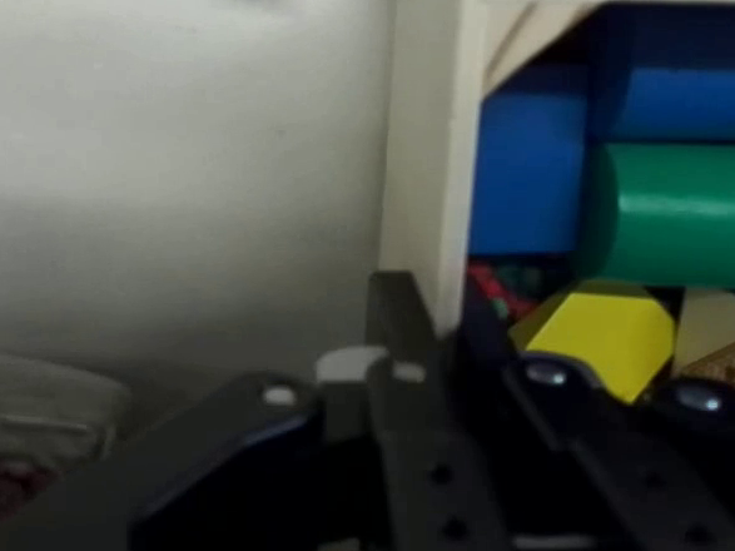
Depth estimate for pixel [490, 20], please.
0.144 m
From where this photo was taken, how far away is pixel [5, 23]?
0.188 m
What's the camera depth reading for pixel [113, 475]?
0.102 m
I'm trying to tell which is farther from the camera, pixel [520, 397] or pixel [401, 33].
pixel [401, 33]
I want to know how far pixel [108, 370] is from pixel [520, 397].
0.141 m
